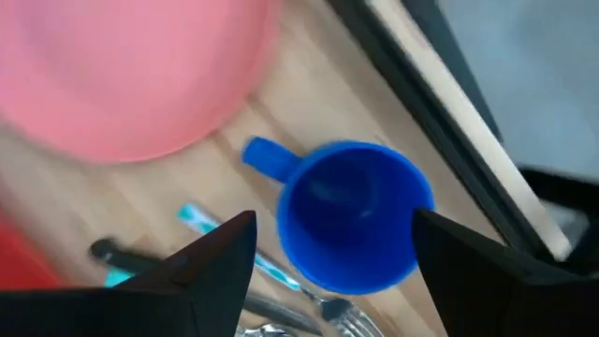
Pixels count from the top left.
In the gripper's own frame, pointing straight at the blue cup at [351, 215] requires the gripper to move down.
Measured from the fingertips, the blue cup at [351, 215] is 15 cm away.
